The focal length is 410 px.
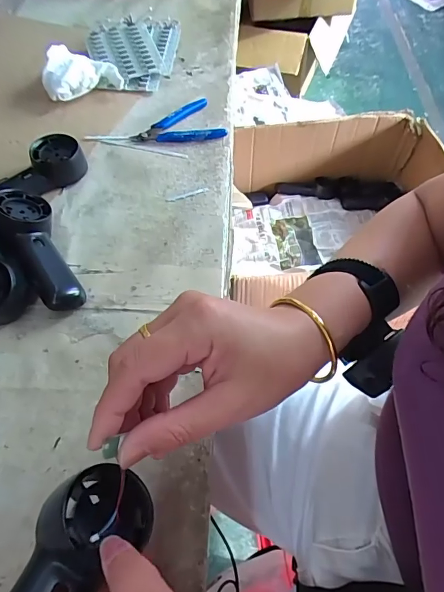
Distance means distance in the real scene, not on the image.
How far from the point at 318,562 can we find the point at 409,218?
299mm

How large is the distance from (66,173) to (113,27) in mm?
340

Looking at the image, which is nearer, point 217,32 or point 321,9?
point 217,32

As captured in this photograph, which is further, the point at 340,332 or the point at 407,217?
the point at 407,217

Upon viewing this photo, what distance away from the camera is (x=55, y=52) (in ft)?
1.870

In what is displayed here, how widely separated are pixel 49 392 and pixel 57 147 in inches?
11.70

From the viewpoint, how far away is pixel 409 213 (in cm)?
35.4

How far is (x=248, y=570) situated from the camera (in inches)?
26.16

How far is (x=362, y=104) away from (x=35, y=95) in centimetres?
158.5

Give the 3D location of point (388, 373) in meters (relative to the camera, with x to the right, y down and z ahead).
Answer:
(0.117, 0.054, 0.289)

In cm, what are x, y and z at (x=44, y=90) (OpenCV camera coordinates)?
(-25.0, -28.9, 57.8)

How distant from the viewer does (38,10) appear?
2.456 ft

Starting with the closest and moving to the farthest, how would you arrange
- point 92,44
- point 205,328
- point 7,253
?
1. point 205,328
2. point 7,253
3. point 92,44

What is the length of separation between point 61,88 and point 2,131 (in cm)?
9.9

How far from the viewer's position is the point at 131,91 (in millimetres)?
603

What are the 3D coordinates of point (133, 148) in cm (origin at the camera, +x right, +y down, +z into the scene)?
(-11.5, -19.2, 53.4)

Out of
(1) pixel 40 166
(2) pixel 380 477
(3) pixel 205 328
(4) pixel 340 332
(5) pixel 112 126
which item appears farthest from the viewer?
(5) pixel 112 126

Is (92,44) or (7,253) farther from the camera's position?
(92,44)

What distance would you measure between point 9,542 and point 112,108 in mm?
528

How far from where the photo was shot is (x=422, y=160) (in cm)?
95.9

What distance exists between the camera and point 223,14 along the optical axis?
731 millimetres

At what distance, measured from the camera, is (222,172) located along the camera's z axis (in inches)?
20.17

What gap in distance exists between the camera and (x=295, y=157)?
37.72 inches
